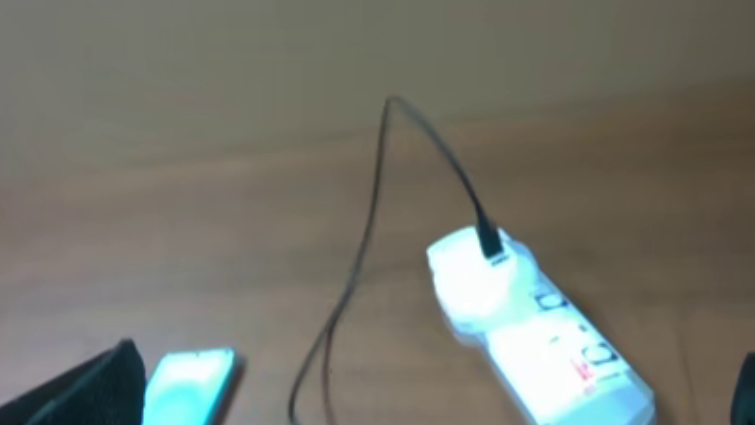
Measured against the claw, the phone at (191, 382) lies left.
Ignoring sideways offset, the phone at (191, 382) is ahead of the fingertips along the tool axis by 27.5 cm.
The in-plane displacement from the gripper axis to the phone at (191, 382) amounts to 18.9 cm left and 27.5 cm down.
